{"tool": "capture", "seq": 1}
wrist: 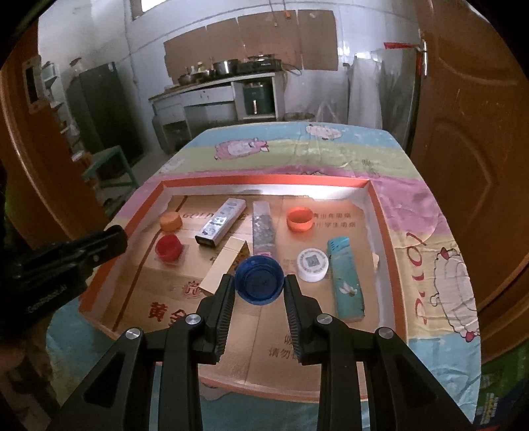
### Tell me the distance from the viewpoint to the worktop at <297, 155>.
~34.9 centimeters

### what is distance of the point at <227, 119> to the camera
~175.0 centimeters

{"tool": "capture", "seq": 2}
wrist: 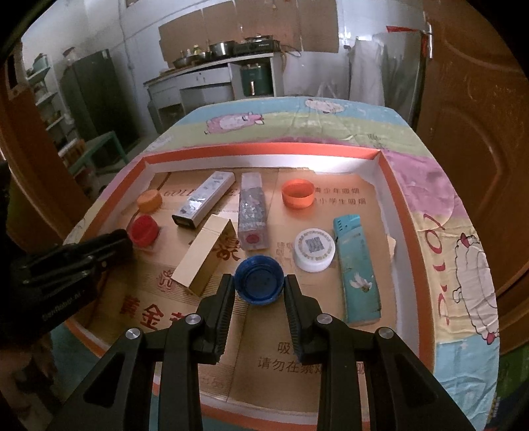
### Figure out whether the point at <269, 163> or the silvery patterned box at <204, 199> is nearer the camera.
the silvery patterned box at <204, 199>

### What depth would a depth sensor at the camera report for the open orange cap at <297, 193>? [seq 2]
~17.7 centimeters

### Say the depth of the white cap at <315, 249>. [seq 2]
~13.3 centimeters

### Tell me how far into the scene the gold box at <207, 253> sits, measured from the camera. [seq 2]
~13.5 centimeters

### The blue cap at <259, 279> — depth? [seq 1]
~11.8 centimeters

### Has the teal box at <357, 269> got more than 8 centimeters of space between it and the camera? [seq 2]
yes

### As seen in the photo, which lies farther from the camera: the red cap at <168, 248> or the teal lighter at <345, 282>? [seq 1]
the red cap

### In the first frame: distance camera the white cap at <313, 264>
~17.1 centimeters

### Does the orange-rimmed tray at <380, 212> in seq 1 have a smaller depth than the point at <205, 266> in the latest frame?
no

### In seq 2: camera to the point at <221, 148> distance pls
~21.6 centimeters

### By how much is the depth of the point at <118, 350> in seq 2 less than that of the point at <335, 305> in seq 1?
10.6 centimeters

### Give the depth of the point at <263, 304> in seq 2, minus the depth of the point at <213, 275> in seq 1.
-5.3 centimeters

